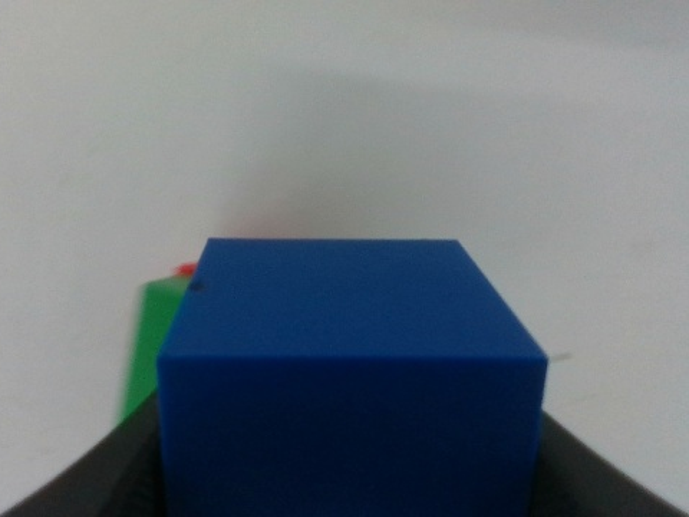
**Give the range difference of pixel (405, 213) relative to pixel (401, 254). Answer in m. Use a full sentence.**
The distance from the camera to pixel (405, 213) minus the distance to pixel (401, 254) comes out to 0.144 meters.

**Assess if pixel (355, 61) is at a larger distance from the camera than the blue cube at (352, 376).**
yes

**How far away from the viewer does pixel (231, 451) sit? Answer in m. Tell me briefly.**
The camera's distance to pixel (231, 451) comes out to 0.090 meters.

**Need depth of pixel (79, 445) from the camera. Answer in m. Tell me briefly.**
The camera's distance to pixel (79, 445) comes out to 0.280 meters.

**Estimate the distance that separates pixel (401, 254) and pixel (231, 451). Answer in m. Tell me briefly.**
The distance of pixel (401, 254) from pixel (231, 451) is about 0.065 meters.

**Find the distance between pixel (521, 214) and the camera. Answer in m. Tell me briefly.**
Looking through the camera, pixel (521, 214) is about 0.286 meters away.

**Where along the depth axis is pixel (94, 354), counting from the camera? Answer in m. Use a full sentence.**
Seen from the camera, pixel (94, 354) lies at a depth of 0.281 meters.

